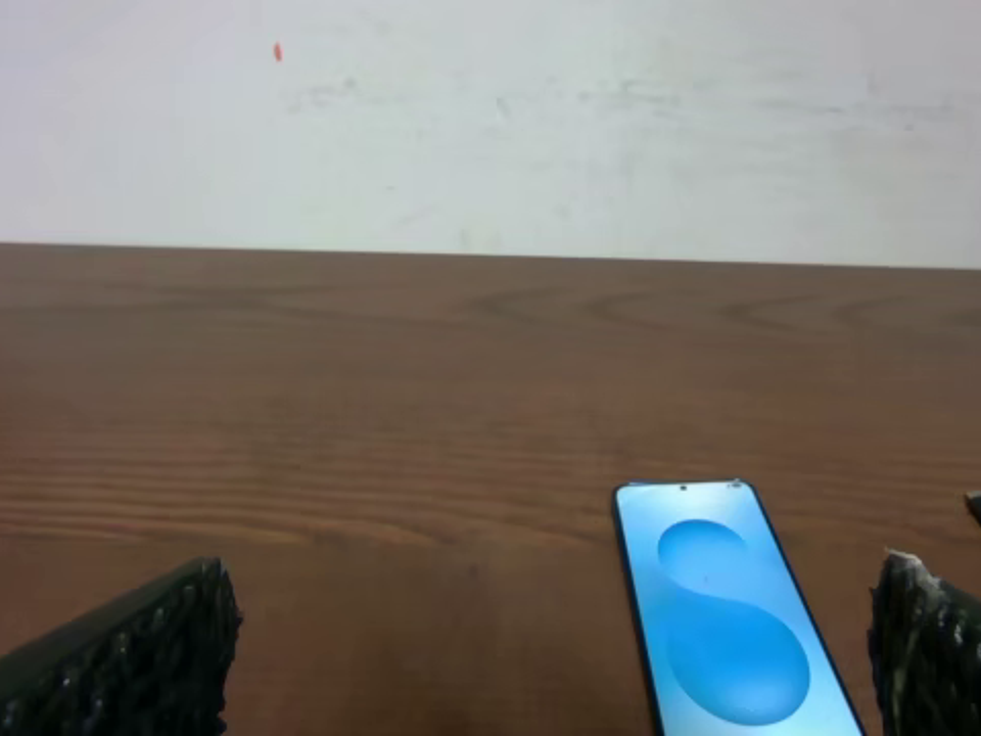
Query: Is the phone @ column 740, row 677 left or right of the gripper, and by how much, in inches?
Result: Around 2.7in to the right.
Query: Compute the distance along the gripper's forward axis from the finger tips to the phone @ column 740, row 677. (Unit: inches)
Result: Looks like 4.2in.
